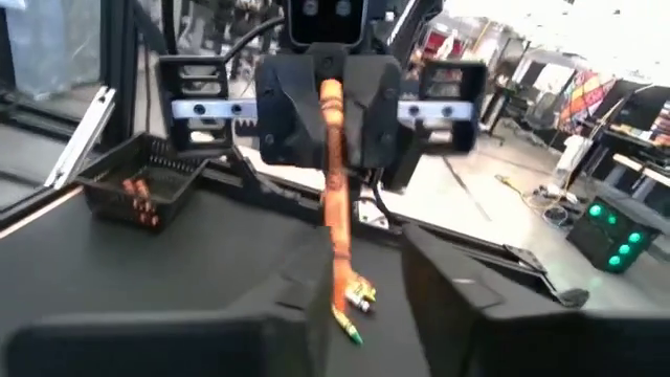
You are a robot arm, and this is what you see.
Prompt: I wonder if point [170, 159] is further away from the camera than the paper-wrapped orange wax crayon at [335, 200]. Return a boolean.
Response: true

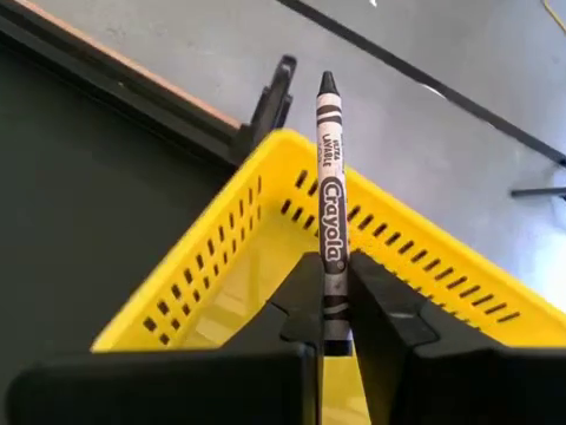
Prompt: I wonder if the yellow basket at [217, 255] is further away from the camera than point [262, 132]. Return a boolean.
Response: false

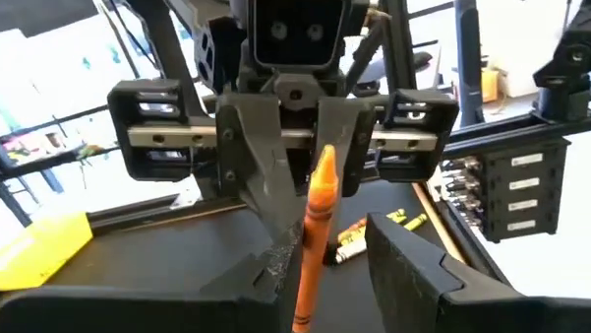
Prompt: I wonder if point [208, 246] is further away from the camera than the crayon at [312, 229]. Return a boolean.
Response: true

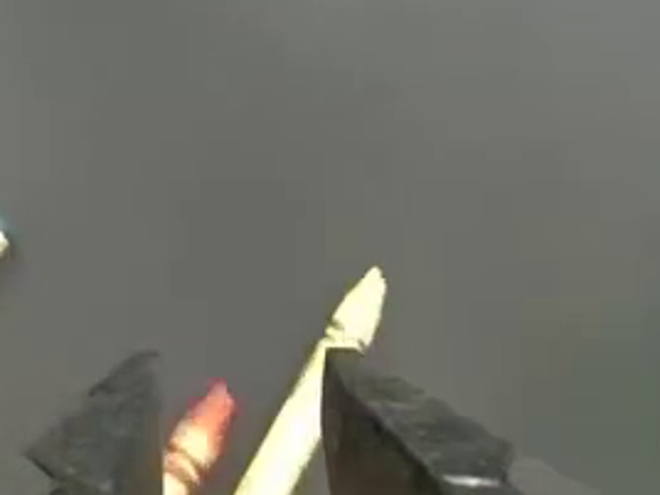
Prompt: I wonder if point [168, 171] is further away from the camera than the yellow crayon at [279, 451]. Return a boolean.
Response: true

